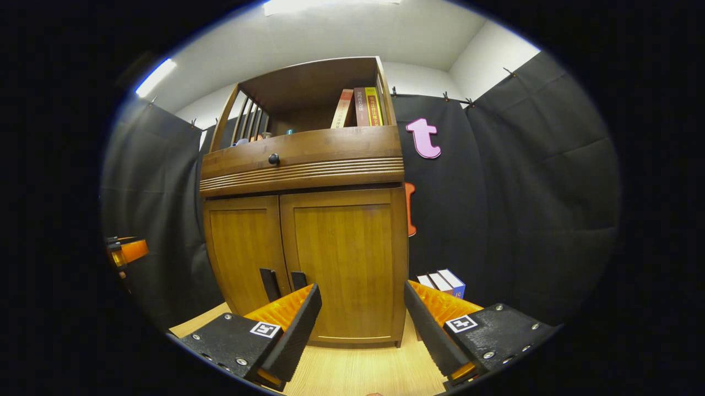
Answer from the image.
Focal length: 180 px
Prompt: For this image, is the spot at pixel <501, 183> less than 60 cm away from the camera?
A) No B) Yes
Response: A

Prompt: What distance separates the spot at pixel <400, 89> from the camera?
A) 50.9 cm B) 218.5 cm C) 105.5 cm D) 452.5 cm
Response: C

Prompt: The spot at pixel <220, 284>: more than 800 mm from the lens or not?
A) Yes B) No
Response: B

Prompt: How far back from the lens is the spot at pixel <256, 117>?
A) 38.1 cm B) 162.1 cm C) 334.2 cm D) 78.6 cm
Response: D

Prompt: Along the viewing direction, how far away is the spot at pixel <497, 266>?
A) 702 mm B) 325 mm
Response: A

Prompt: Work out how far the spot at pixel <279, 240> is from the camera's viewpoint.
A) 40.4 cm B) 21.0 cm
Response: A

